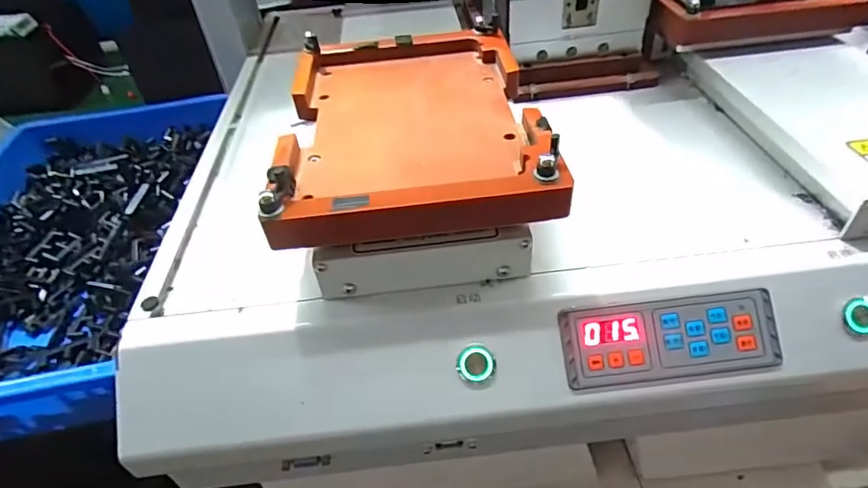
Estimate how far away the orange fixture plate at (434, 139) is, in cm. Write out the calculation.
Edges: (259, 194), (572, 194)
Physical span ≈ 20.4 cm
Span in pixels = 572 − 259 = 313 px
Focal length ≈ 510 px
Distance = focal length × physical span / span in pixels = 510 × 20.4 / 313 = 33.2 cm
